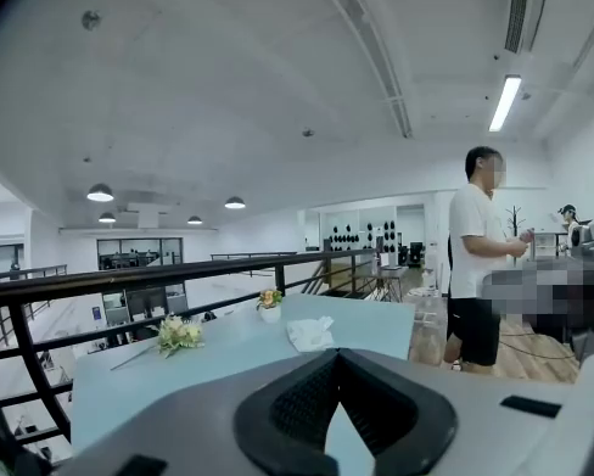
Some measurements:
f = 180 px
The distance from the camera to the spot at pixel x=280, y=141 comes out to 3.91 m.
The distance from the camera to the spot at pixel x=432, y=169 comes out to 2.84 m.
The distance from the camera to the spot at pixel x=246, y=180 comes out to 5.46 m.
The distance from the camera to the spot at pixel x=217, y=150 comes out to 4.03 m.
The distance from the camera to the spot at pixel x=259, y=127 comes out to 3.40 m.
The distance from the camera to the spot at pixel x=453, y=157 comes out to 2.59 m.
